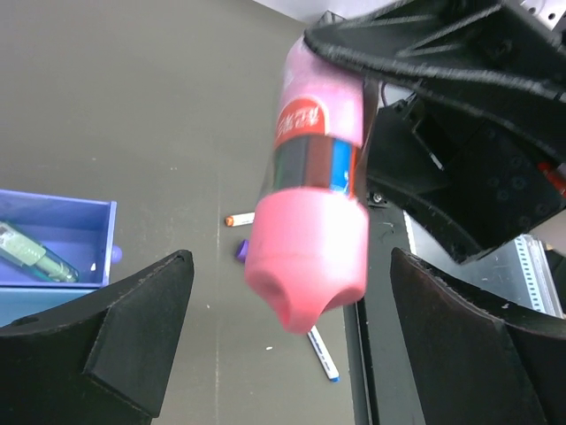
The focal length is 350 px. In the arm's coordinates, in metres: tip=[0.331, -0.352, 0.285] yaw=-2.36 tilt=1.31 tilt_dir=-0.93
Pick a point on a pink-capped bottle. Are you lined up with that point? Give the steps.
Pink-capped bottle: at (307, 250)
Going straight down, the gripper lands at: (289, 257)
Error right in the image ≈ -0.015 m (measured in the arm's xy plane; from this camera angle, the point appears right of the landing spot)
Error up in the image ≈ -0.011 m (measured in the arm's xy plane; from this camera angle, the point appears above the landing spot)
Image right, in the arm's axes = (cos(yaw), sin(yaw)) = (cos(-2.36), sin(-2.36)) = (-0.710, -0.704)
Image up, in the arm's axes = (-sin(yaw), cos(yaw)) = (0.704, -0.710)
Move = error right × image right + error up × image up = -0.015 × (-0.710, -0.704) + (-0.011) × (0.704, -0.710) = (0.003, 0.018) m
New position = tip + move = (0.331, -0.352) + (0.003, 0.018) = (0.334, -0.334) m
Distance to move = √(0.003² + 0.018²) = 0.018 m
Lined up (within 0.02 m)? 0.018 < 0.02, so yes
